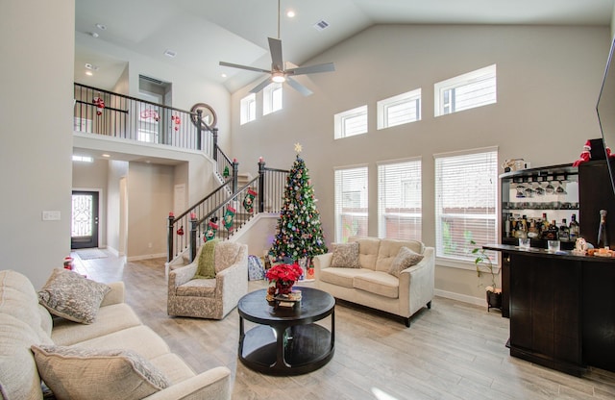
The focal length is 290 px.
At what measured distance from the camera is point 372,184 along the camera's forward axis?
222 inches

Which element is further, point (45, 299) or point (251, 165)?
point (251, 165)

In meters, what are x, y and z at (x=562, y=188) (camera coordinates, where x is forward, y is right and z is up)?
(3.38, 3.01, 0.13)

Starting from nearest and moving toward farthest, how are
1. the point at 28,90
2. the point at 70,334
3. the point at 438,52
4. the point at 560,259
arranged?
the point at 70,334 → the point at 560,259 → the point at 28,90 → the point at 438,52

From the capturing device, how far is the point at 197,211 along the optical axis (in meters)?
8.06

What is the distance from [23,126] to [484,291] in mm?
6466

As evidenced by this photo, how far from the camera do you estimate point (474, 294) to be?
433 cm

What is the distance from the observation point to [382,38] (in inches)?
216

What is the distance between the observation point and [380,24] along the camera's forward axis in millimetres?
5523

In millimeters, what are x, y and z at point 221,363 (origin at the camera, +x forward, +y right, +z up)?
(2701, -810, -1543)

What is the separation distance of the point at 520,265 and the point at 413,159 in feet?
8.42

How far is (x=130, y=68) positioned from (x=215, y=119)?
2.57m

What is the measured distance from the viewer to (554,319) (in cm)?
262

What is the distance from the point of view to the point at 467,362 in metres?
2.72

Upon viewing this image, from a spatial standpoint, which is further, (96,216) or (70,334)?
(96,216)

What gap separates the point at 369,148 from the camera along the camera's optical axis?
5.68 metres

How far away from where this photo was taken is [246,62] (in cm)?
800

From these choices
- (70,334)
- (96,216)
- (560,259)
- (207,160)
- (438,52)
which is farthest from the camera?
(96,216)

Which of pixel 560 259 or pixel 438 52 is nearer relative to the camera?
pixel 560 259

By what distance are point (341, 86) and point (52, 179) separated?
5.23m

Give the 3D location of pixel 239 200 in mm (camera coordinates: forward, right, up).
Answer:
(7566, -1787, -13)

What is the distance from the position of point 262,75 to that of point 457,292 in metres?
7.39

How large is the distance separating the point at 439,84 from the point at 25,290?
5603 mm
